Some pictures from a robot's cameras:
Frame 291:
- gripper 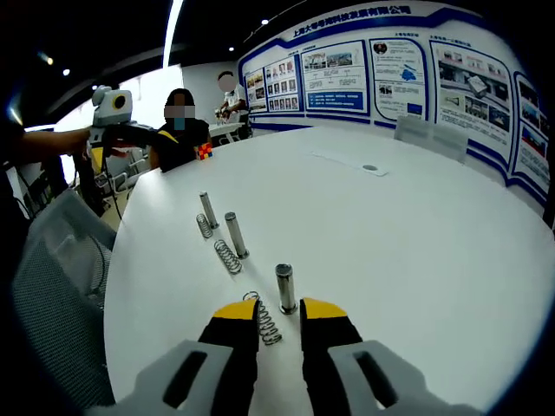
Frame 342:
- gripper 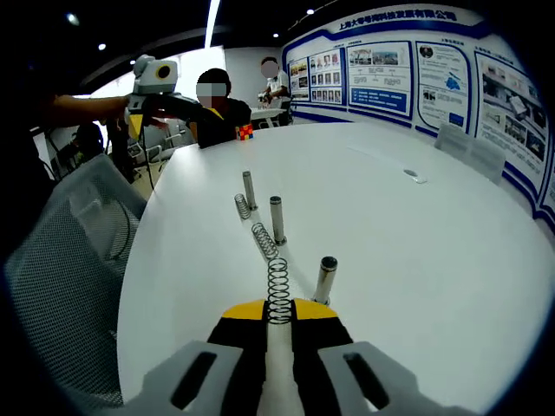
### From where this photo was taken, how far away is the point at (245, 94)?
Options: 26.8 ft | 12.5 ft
12.5 ft

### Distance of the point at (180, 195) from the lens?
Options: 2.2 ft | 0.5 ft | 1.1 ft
1.1 ft

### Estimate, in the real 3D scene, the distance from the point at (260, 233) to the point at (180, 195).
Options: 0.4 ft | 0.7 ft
0.7 ft

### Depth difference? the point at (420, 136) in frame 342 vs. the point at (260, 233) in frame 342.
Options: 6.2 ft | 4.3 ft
4.3 ft

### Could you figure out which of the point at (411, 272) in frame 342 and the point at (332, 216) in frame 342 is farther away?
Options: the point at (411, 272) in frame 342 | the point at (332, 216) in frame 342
the point at (332, 216) in frame 342

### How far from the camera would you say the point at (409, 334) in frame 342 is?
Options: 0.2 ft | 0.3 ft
0.3 ft

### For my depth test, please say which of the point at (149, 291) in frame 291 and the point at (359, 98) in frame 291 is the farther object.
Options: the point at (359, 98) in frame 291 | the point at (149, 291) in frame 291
the point at (359, 98) in frame 291

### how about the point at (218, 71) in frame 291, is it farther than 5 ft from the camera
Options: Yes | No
Yes

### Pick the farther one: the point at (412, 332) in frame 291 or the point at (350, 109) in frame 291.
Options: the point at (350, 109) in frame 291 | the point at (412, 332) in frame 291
the point at (350, 109) in frame 291

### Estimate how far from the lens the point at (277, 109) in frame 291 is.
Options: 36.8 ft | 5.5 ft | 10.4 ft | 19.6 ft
10.4 ft

